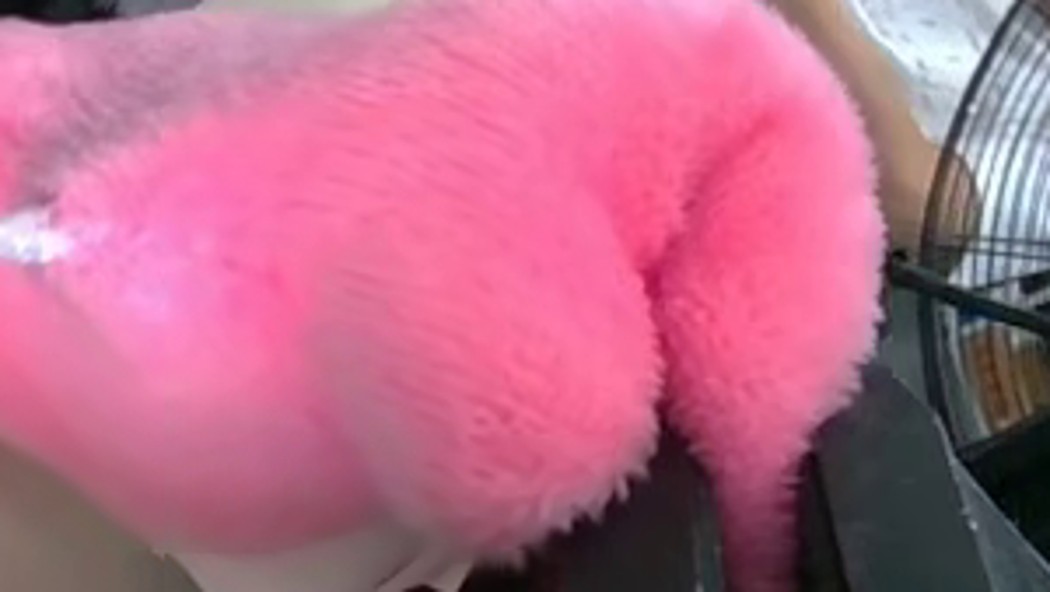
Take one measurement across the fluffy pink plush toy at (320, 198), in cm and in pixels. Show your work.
Physical span: about 3.3 cm
Opposite edges: (199, 546), (386, 10)
Span in the image = sqrt((386 - 199)^2 + (546 - 10)^2) = 568 px
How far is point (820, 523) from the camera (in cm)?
6.9
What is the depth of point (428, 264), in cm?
6.9
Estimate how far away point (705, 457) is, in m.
0.072
